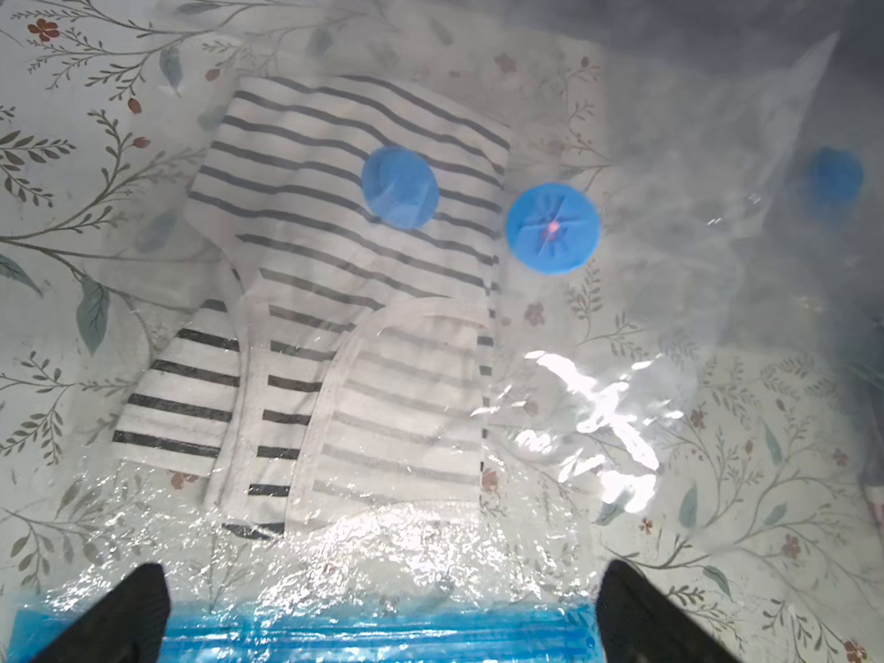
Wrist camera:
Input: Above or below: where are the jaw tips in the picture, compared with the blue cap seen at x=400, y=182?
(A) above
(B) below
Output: (B) below
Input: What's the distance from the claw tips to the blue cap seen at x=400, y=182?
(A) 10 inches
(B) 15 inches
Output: (A) 10 inches
